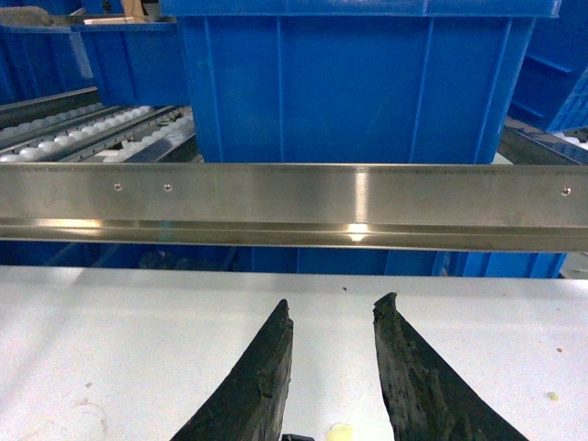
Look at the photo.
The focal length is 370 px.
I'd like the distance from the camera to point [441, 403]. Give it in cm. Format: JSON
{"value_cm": 6.6}
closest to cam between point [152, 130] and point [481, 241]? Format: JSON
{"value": "point [481, 241]"}
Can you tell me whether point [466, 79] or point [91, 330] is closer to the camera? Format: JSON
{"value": "point [466, 79]"}
